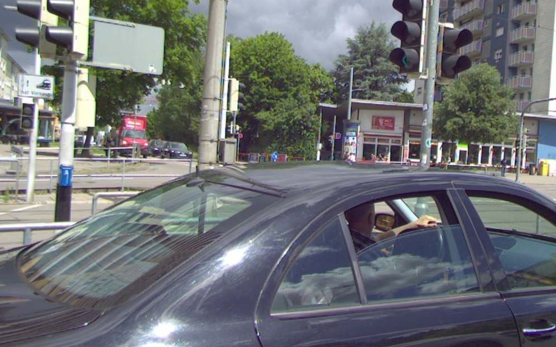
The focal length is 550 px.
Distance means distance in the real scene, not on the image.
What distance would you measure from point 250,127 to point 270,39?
9759 mm

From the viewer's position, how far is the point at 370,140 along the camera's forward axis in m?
56.8

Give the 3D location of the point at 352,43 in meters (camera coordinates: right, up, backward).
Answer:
(10.59, 17.72, -77.61)

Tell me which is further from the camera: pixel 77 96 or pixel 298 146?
pixel 298 146

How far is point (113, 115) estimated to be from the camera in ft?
96.0

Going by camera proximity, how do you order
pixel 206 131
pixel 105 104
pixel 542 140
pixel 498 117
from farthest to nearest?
1. pixel 542 140
2. pixel 498 117
3. pixel 105 104
4. pixel 206 131

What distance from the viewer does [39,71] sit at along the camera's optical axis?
40.2 feet

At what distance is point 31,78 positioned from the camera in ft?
40.1

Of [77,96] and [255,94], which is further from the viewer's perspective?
[255,94]

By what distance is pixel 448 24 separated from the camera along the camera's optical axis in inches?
232

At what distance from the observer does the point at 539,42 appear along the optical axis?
61.7 m

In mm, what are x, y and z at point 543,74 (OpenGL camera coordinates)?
(29855, 10666, -61104)

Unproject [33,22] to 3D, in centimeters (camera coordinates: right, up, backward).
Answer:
(-234, 139, -530)

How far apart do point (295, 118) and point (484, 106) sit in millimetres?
18933

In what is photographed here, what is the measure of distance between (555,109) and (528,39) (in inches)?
364

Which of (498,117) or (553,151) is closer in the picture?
(498,117)

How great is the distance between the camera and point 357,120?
56.9 metres

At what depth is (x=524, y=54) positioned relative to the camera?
63664 millimetres

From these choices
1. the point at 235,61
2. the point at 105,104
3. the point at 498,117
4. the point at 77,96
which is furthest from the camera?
the point at 235,61

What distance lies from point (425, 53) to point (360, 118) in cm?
5167

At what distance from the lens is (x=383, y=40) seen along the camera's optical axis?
75.7 meters

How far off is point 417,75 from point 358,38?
7568 cm

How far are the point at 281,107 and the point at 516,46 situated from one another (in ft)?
103
